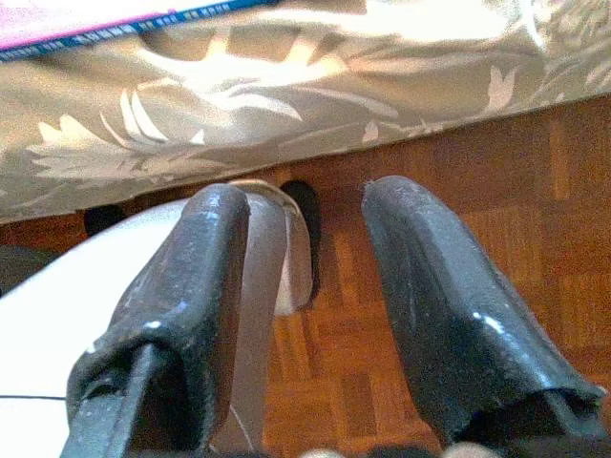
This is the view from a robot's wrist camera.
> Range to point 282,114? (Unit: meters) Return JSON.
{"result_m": 0.263}
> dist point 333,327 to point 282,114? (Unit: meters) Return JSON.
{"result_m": 0.557}
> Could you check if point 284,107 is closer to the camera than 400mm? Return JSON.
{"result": true}
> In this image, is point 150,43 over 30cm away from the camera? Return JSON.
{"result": false}
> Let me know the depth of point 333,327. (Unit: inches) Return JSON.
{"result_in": 29.2}
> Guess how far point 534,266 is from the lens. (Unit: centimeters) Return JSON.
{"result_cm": 70.7}
